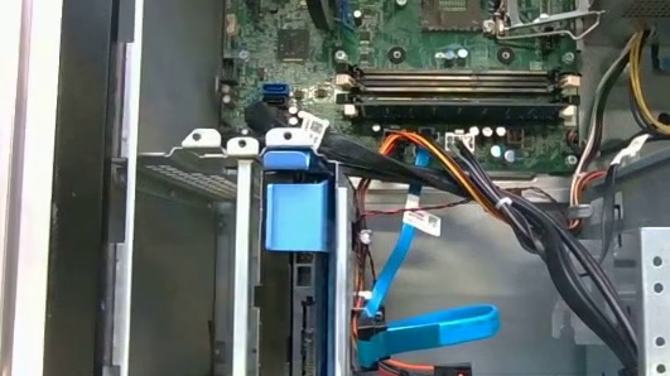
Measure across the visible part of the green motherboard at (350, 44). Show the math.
Real size: about 24.1 cm
Edge pixels: (225, 44), (575, 44)
Apparent size = 575 - 225 = 350 px
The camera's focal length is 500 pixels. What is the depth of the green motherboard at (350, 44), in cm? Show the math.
Depth = focal length * real size / apparent size = 500 * 24.1 / 350 = 34.4 cm
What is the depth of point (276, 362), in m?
0.20
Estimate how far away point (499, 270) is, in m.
0.35
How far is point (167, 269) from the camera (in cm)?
26.6
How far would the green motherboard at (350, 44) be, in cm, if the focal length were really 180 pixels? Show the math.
Depth = focal length * real size / apparent size = 180 * 24.1 / 350 = 12.4 cm
